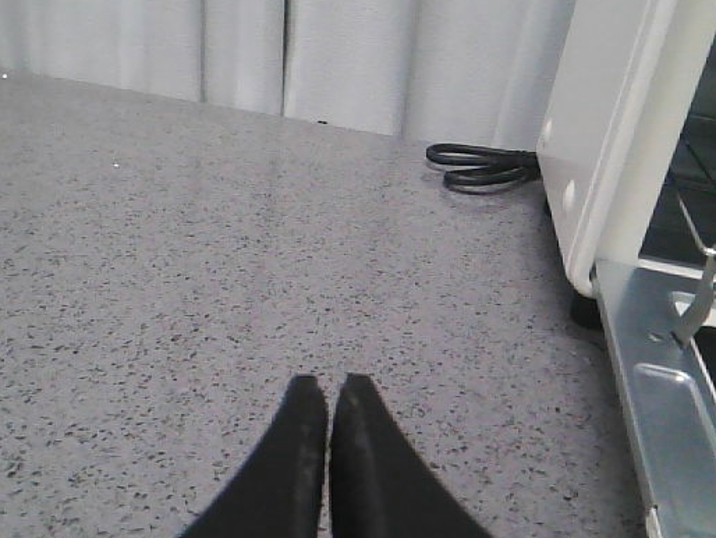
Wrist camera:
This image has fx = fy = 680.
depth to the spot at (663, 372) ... 25.0 cm
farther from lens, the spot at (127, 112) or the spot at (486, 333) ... the spot at (127, 112)
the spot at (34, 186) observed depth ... 41.7 cm
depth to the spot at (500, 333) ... 33.1 cm
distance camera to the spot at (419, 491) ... 8.0 cm
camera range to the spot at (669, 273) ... 31.1 cm
